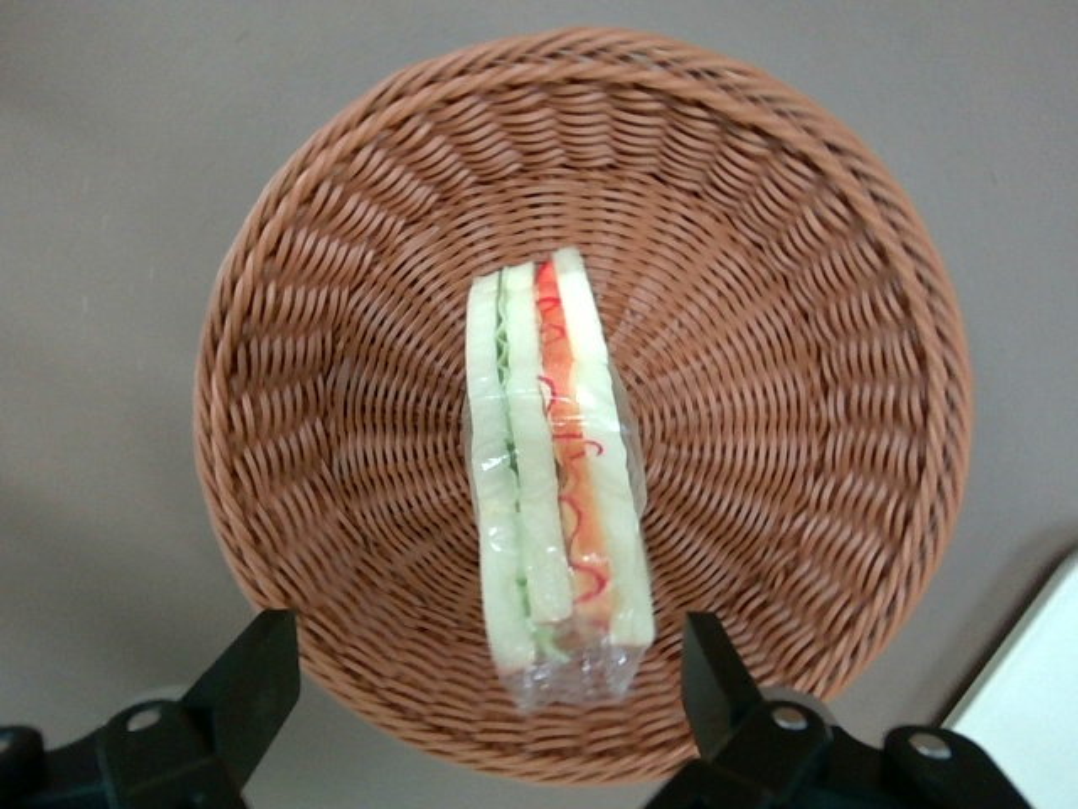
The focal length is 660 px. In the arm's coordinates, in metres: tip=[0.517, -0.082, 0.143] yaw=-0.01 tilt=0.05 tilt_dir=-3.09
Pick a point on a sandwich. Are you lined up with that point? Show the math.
Sandwich: at (556, 489)
Where the gripper would land: (506, 578)
Offset right in the picture ~ 0.015 m
Offset up in the picture ~ 0.023 m
Picture right, in the arm's axes = (cos(yaw), sin(yaw)) = (cos(-0.01), sin(-0.01)) = (1.000, -0.010)
Picture up, in the arm's axes = (-sin(yaw), cos(yaw)) = (0.010, 1.000)
Move = offset right * picture right + offset up * picture up = 0.015 * (1.000, -0.010) + 0.023 * (0.010, 1.000) = (0.015, 0.023) m
New position = tip + move = (0.517, -0.082) + (0.015, 0.023) = (0.532, -0.059) m
Distance to move = sqrt(0.015**2 + 0.023**2) = 0.027 m
Lined up (within 0.02 m)? 0.027 >= 0.02, so no
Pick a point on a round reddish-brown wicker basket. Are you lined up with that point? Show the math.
Round reddish-brown wicker basket: at (792, 337)
Where the gripper would land: (506, 578)
Offset right in the picture ~ 0.112 m
Offset up in the picture ~ 0.063 m
Picture right, in the arm's axes = (cos(yaw), sin(yaw)) = (cos(-0.01), sin(-0.01)) = (1.000, -0.010)
Picture up, in the arm's axes = (-sin(yaw), cos(yaw)) = (0.010, 1.000)
Move = offset right * picture right + offset up * picture up = 0.112 * (1.000, -0.010) + 0.063 * (0.010, 1.000) = (0.113, 0.062) m
New position = tip + move = (0.517, -0.082) + (0.113, 0.062) = (0.630, -0.020) m
Distance to move = sqrt(0.113**2 + 0.062**2) = 0.129 m
Lined up (within 0.02 m)? 0.129 >= 0.02, so no
